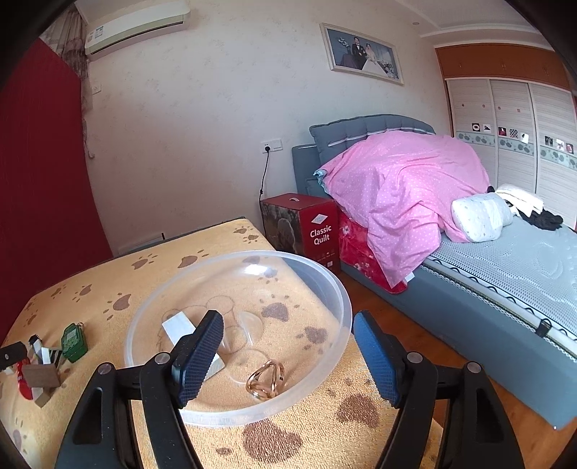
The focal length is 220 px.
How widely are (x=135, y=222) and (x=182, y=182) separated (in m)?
0.463

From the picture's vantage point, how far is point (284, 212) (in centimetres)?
133.6

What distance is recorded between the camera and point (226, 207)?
158.1 centimetres

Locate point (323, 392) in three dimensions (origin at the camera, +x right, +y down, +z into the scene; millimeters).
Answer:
(26, 107, 148)

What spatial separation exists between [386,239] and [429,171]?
42.6 centimetres

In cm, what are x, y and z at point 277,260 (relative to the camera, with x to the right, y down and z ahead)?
(-1.7, 0.8, 29.7)

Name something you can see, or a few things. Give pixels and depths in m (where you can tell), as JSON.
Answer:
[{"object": "clear plastic bowl", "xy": [325, 285]}, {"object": "white rectangular block", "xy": [179, 327], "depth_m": 0.205}]

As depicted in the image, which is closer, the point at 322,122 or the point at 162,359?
the point at 162,359

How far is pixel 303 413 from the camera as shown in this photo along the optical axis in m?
0.133

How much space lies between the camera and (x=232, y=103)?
1319 millimetres

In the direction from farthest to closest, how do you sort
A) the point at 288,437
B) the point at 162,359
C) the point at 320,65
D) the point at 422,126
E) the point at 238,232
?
the point at 422,126, the point at 320,65, the point at 238,232, the point at 288,437, the point at 162,359

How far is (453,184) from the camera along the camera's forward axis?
0.923 m

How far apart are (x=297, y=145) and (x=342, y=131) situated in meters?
0.375

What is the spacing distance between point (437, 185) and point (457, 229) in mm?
234

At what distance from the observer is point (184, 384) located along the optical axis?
63 millimetres

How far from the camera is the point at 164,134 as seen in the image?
1.204 m

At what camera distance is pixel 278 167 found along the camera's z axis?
1.643 m

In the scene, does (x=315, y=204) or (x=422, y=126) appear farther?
(x=422, y=126)
